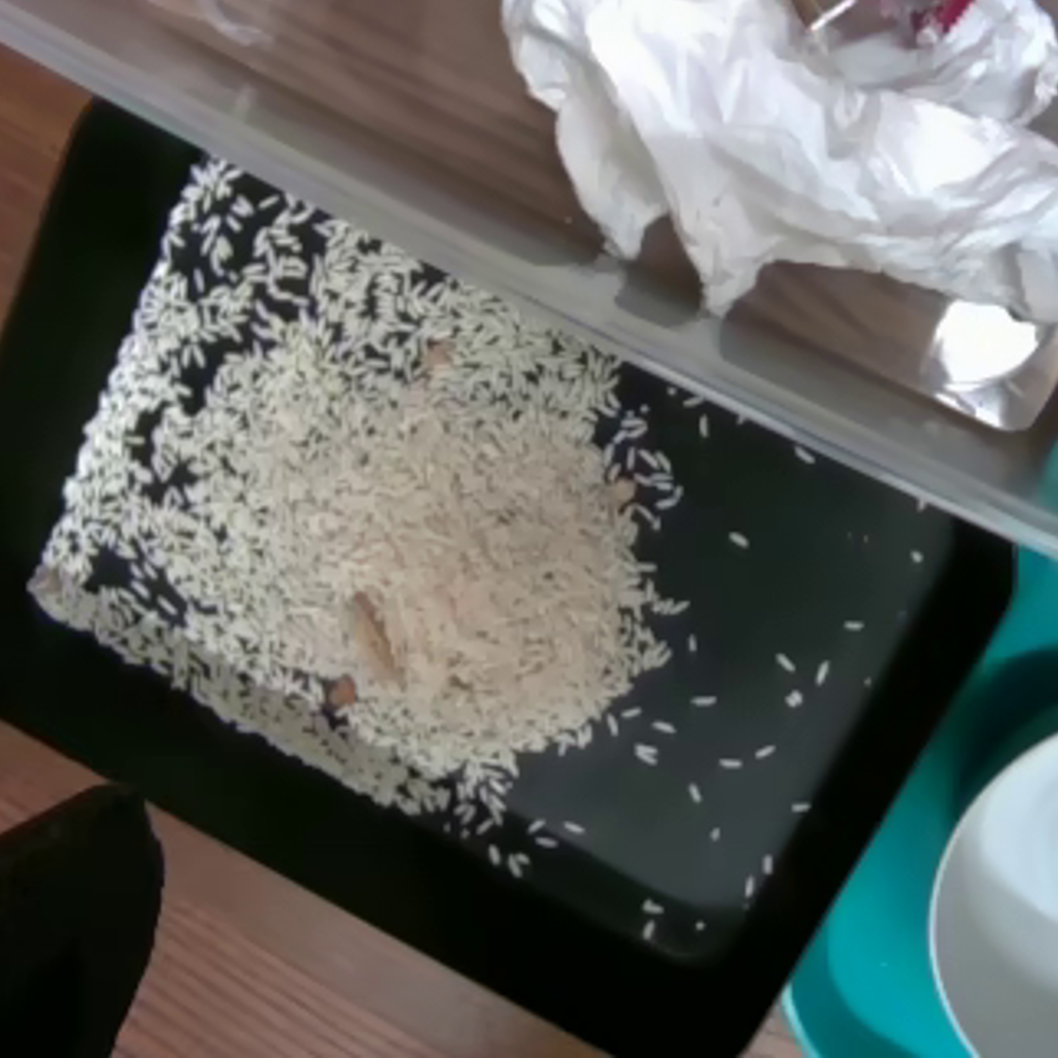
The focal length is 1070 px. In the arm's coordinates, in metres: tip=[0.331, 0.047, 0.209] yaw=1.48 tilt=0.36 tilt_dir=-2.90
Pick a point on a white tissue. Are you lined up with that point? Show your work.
White tissue: at (855, 159)
Where the gripper would land: (764, 498)
Offset right in the image ≈ 0.021 m
Offset up in the image ≈ 0.086 m
Image right, in the arm's axes = (cos(yaw), sin(yaw)) = (cos(1.48), sin(1.48)) = (0.091, 0.996)
Image up, in the arm's axes = (-sin(yaw), cos(yaw)) = (-0.996, 0.091)
Move = offset right × image right + offset up × image up = 0.021 × (0.091, 0.996) + 0.086 × (-0.996, 0.091) = (-0.084, 0.029) m
New position = tip + move = (0.331, 0.047) + (-0.084, 0.029) = (0.247, 0.076) m
Distance to move = √((-0.084)² + 0.029²) = 0.089 m
Lined up (within 0.02 m)? 0.089 ≥ 0.02, so no
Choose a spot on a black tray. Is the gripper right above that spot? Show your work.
Black tray: at (675, 993)
Where the gripper would land: (764, 498)
Offset right in the image ≈ -0.024 m
Offset up in the image ≈ -0.152 m
Image right, in the arm's axes = (cos(yaw), sin(yaw)) = (cos(1.48), sin(1.48)) = (0.091, 0.996)
Image up, in the arm's axes = (-sin(yaw), cos(yaw)) = (-0.996, 0.091)
Move = offset right × image right + offset up × image up = -0.024 × (0.091, 0.996) + (-0.152) × (-0.996, 0.091) = (0.149, -0.038) m
New position = tip + move = (0.331, 0.047) + (0.149, -0.038) = (0.480, 0.009) m
Distance to move = √(0.149² + (-0.038)²) = 0.154 m
Lined up (within 0.02 m)? 0.154 ≥ 0.02, so no
